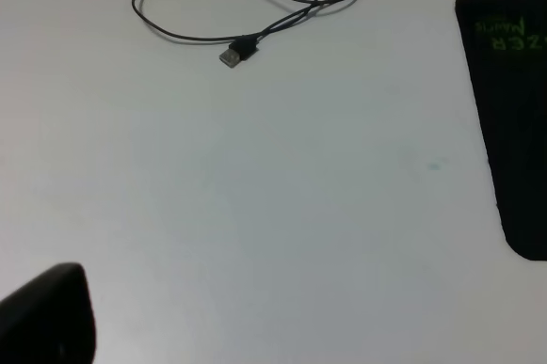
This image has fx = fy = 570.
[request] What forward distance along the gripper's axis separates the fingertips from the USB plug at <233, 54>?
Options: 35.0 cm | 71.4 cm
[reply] 35.0 cm
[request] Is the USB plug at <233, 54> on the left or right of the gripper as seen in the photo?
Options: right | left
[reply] left
